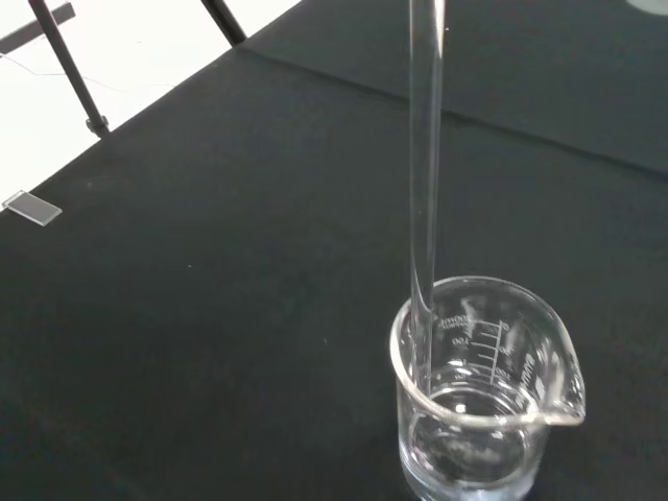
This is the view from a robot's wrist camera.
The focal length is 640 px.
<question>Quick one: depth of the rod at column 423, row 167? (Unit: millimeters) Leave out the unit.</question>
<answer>456</answer>
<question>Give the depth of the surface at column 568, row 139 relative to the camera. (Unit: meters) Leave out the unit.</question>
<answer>0.467</answer>
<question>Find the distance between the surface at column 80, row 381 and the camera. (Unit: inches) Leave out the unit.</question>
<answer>14.1</answer>
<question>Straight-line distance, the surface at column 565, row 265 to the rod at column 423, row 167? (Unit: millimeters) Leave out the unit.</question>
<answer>124</answer>
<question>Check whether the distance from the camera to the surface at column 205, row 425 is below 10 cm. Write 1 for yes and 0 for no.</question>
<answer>0</answer>
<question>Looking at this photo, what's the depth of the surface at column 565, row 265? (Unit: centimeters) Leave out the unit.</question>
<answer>38.6</answer>
